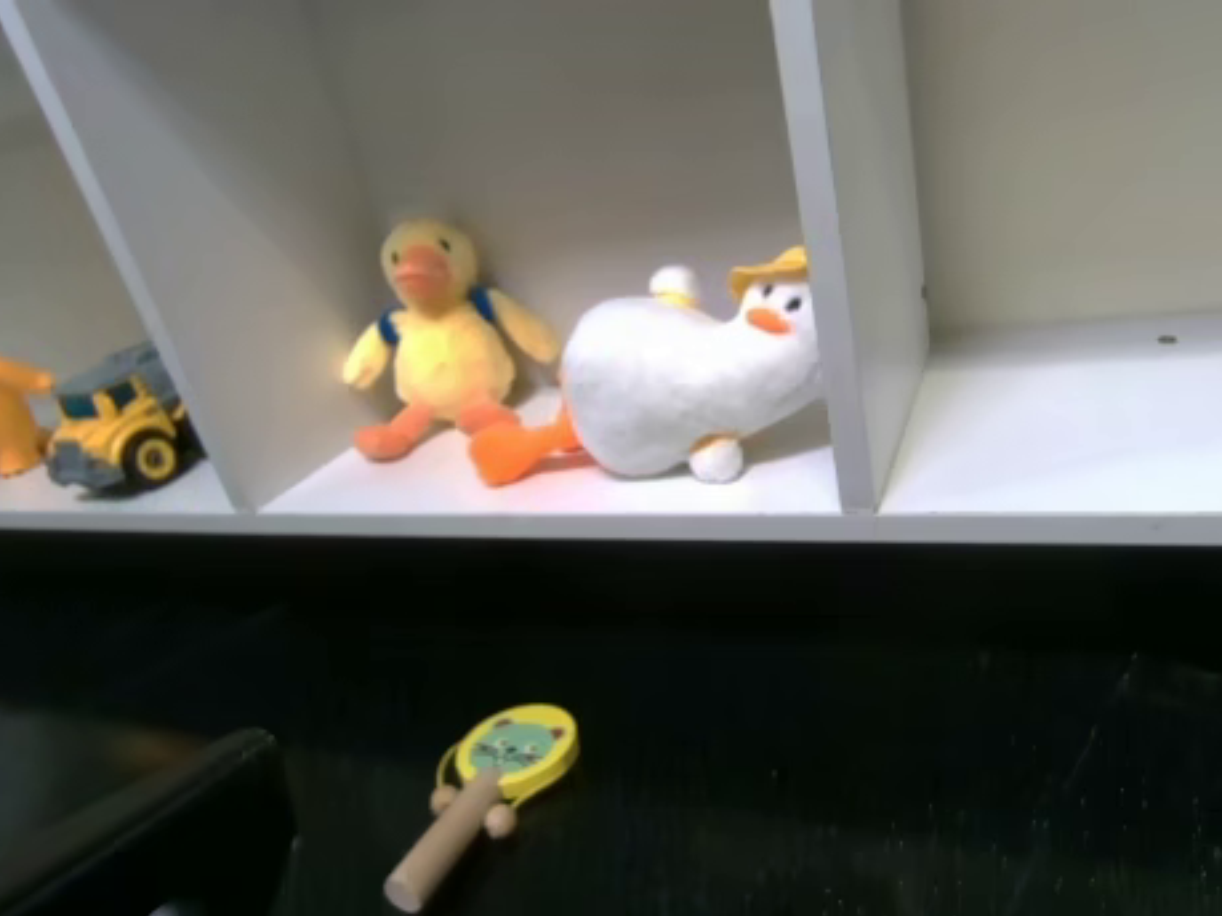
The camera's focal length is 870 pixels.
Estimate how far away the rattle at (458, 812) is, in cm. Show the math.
Actual size ≈ 9.6 cm
Opposite edges: (385, 893), (555, 706)
Size in the image = √((555 - 385)² + (893 - 706)²) = 253 px
Distance = focal length · actual size / size in the image = 870 · 9.6 / 253 = 33.0 cm
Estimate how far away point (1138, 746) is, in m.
0.309
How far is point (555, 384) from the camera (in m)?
0.509
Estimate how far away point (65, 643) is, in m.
0.543
